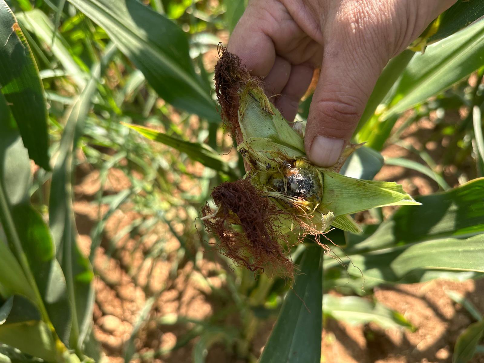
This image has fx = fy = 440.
What's the biggest dimension of the green husk leaf seen at (360, 194)?
~43 millimeters
What's the range from the camera to the brown corn silk seen at (252, 225)?
~199 millimeters
Tell me how wide the brown corn silk seen at (252, 225) is.
~33 millimeters
